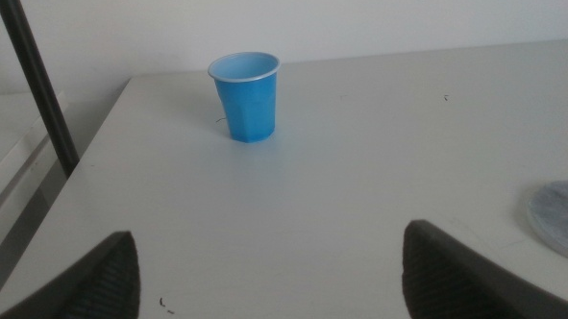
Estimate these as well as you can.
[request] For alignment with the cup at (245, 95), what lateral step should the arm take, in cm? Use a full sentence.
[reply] The side offset from the fingertips to the cup at (245, 95) works out to 1.8 cm left.
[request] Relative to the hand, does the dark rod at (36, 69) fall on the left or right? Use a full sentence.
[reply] The dark rod at (36, 69) is positioned to the gripper's left.
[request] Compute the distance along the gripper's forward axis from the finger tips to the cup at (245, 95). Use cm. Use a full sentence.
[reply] The fingertips would draw even with the cup at (245, 95) after a forward move of 30.5 cm.
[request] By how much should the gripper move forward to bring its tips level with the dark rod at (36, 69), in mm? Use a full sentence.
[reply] Looking down the gripper's axis, the fingertips are behind the dark rod at (36, 69) by 325 mm.
